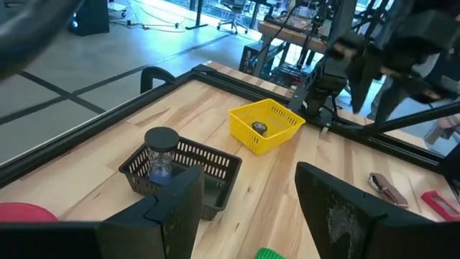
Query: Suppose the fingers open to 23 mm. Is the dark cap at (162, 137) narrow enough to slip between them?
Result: Nope.
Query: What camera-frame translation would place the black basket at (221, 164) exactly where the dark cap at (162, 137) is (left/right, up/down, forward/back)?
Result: 76 mm left / 47 mm up / 82 mm back.
